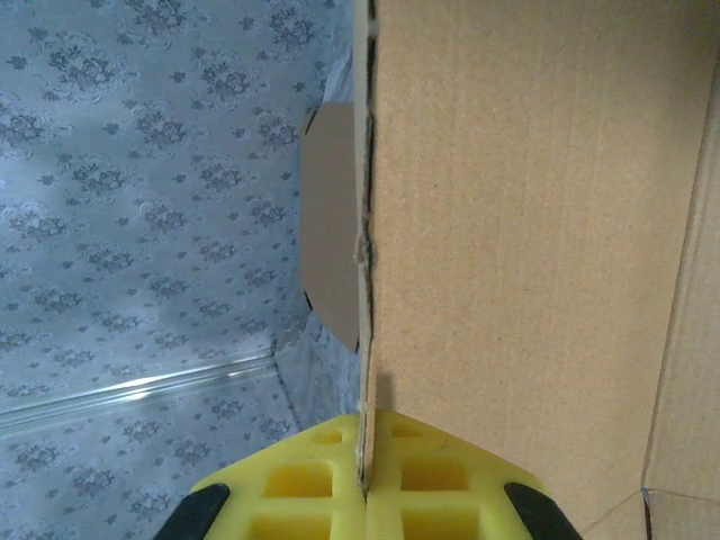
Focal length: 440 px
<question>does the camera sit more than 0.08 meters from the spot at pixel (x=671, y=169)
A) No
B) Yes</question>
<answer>B</answer>
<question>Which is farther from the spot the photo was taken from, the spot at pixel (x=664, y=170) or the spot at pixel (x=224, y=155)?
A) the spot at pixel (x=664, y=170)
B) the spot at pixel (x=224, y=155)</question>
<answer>B</answer>
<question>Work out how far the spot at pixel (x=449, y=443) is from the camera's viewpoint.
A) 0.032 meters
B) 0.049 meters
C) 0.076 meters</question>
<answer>C</answer>
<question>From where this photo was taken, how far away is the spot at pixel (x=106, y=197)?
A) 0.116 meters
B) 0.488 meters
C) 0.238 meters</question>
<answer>B</answer>
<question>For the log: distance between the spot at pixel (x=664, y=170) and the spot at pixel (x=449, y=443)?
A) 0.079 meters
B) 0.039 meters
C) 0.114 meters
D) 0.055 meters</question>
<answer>C</answer>
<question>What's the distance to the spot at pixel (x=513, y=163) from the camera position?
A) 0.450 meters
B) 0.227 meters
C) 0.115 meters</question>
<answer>C</answer>
